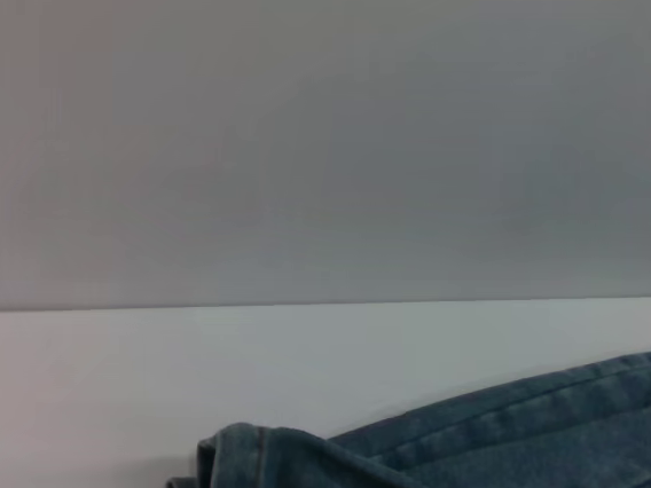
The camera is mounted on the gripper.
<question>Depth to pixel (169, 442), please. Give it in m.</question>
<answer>0.292 metres</answer>
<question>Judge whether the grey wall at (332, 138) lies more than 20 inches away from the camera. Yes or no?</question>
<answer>No</answer>
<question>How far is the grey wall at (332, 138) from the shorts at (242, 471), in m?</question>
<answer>0.149 metres</answer>
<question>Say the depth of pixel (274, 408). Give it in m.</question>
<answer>0.318 metres</answer>
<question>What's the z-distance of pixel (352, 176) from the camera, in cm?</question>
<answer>32.7 centimetres</answer>
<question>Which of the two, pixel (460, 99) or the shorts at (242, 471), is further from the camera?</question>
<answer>Pixel (460, 99)</answer>
